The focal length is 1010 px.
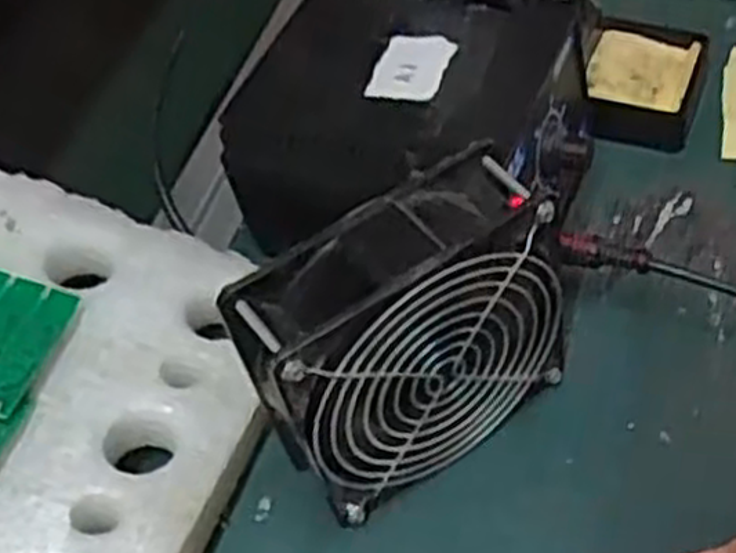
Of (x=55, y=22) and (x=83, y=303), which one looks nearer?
(x=83, y=303)

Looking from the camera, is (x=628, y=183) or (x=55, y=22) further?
(x=55, y=22)

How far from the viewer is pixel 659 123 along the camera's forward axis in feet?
1.716

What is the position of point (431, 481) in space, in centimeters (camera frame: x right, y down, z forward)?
(2.7, 8.6, 42.0)

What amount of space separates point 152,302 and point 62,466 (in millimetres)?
83

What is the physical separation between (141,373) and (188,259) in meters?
0.061

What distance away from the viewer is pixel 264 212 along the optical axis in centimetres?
49.8

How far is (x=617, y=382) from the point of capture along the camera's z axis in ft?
1.451

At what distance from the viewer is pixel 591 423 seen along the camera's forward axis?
0.430 metres

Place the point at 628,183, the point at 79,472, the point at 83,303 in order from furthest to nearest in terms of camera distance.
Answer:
the point at 628,183
the point at 83,303
the point at 79,472

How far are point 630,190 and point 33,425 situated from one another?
0.299 metres

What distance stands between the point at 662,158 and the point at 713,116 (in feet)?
0.121

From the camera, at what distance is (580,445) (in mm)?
425

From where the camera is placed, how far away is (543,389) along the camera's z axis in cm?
43.9

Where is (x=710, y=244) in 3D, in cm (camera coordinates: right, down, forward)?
(17.1, -1.7, 48.5)

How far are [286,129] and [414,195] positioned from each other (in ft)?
0.326

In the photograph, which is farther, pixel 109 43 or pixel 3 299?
pixel 109 43

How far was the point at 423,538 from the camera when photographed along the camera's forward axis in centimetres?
40.7

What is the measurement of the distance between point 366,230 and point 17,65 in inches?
31.28

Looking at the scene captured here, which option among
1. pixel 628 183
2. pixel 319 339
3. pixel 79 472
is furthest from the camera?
pixel 628 183

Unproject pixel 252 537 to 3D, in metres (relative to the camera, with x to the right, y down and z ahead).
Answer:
(-0.046, 0.108, 0.426)

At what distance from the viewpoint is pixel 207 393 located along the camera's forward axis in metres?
0.436

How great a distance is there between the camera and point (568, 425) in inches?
16.95
